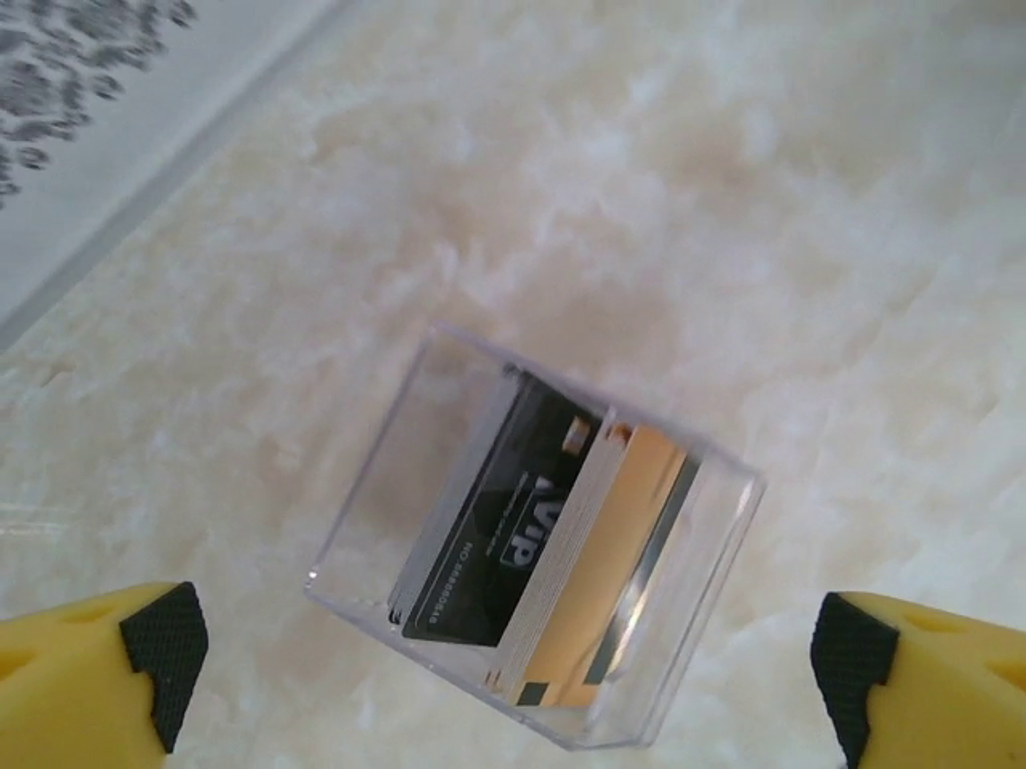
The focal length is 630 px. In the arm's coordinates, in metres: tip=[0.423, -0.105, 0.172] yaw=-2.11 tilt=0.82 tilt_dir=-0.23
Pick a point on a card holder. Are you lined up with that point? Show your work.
Card holder: pixel (553, 564)
Going straight down, the gripper lands at: (617, 607)
Gap right in the image ≈ -0.016 m
Gap up in the image ≈ 0.011 m
Image right, in the arm's axes = (cos(yaw), sin(yaw)) = (cos(-2.11), sin(-2.11)) = (-0.513, -0.858)
Image up, in the arm's axes = (-sin(yaw), cos(yaw)) = (0.858, -0.513)
Move = gap right × image right + gap up × image up = -0.016 × (-0.513, -0.858) + 0.011 × (0.858, -0.513) = (0.018, 0.008) m
Target = tip + move = (0.423, -0.105) + (0.018, 0.008) = (0.441, -0.097) m
Distance to move = √(0.018² + 0.008²) = 0.01970 m
Lined up (within 0.02 m)? 0.01970 < 0.02, so yes
